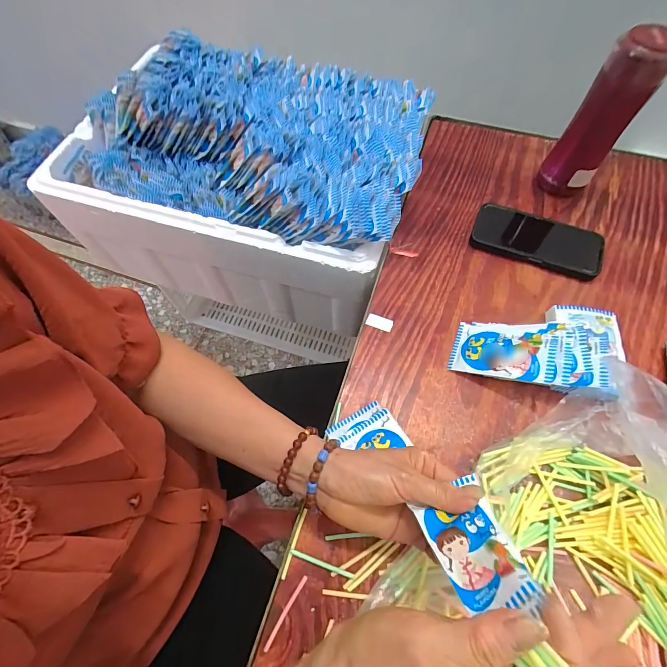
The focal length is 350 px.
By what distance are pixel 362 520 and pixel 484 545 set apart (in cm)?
9.7

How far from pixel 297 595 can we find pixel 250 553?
196 mm

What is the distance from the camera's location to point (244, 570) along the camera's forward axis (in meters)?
0.45

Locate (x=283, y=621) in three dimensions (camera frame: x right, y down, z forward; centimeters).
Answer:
(-4.4, 25.1, 29.6)

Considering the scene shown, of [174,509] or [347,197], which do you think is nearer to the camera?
[174,509]

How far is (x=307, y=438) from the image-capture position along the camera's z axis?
29.8 centimetres

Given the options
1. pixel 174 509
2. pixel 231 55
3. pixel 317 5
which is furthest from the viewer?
pixel 231 55

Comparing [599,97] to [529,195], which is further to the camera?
[529,195]

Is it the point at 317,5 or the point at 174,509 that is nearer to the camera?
the point at 174,509

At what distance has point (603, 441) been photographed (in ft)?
1.16

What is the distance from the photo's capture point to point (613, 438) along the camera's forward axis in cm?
35.0

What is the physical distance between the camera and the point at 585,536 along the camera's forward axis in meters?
0.32

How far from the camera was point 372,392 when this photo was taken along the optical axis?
0.40m

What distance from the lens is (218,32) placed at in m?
0.72

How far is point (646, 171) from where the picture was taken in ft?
1.86

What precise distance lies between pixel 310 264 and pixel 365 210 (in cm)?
10.3

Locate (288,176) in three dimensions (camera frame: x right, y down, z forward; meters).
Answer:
(-0.061, -0.213, 0.478)

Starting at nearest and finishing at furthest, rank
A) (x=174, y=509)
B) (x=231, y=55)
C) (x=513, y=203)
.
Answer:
(x=174, y=509), (x=513, y=203), (x=231, y=55)

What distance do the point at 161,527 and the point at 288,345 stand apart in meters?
0.81

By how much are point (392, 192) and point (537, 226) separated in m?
0.31

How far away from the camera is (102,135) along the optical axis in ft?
2.03

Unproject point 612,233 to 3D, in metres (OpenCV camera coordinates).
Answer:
(0.400, -0.143, 0.511)

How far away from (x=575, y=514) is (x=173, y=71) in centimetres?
83.1
